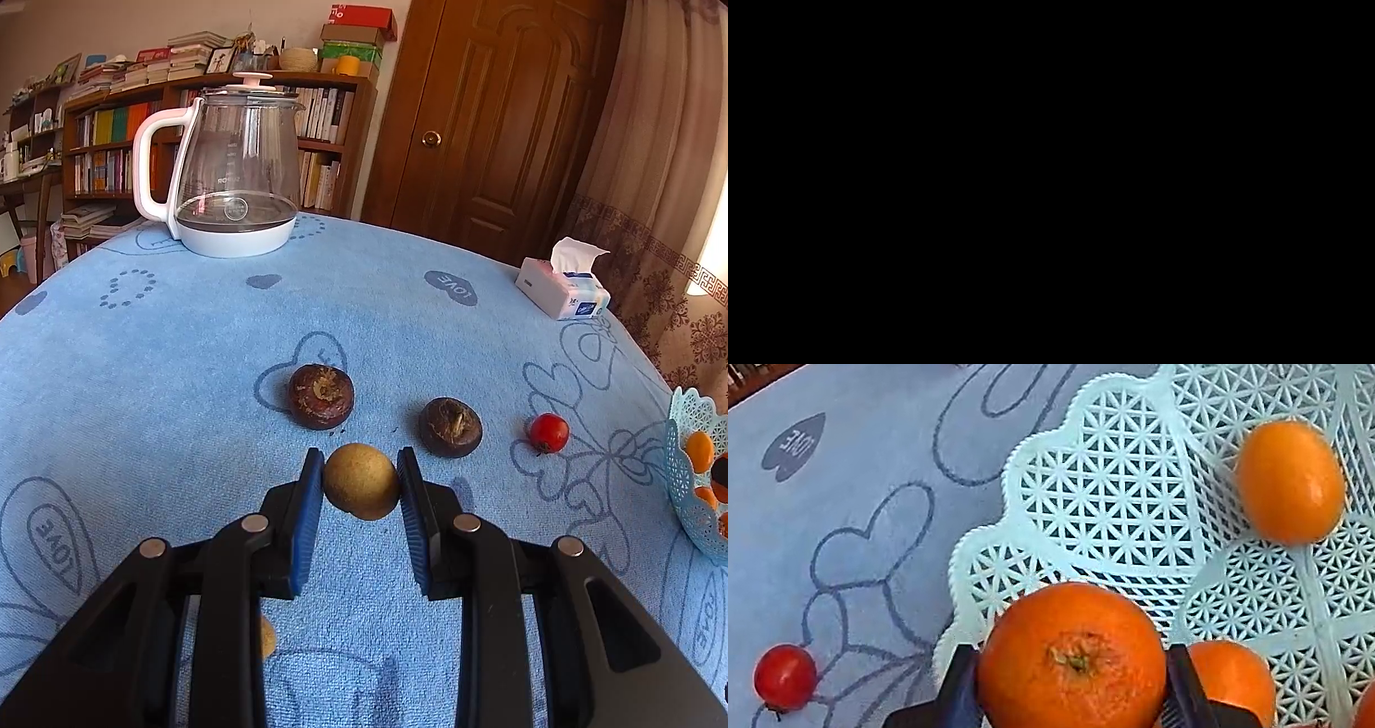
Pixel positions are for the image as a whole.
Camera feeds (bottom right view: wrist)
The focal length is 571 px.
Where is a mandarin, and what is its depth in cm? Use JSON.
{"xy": [1071, 688], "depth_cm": 9.9}
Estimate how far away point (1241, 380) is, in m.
0.210
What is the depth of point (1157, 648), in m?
0.109
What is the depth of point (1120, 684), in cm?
10.0
